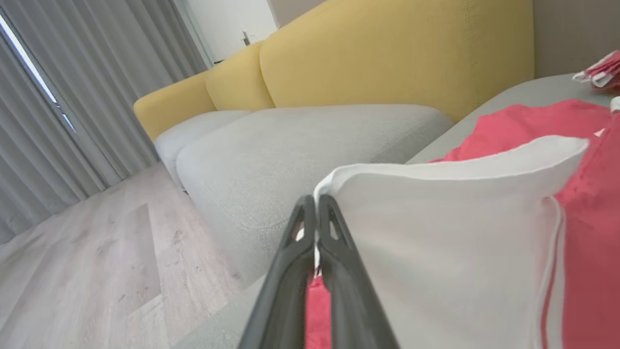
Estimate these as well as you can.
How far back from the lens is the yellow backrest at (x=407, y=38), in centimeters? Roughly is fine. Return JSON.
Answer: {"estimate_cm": 69}
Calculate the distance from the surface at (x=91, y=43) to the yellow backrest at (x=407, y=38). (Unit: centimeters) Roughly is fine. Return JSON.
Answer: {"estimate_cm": 319}
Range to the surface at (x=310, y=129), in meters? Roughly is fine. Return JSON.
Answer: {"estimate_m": 0.74}
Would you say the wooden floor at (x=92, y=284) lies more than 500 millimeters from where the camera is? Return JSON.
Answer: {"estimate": true}
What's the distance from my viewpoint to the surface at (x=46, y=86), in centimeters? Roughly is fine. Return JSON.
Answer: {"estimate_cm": 254}
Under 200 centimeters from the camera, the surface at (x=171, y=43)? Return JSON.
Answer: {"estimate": false}
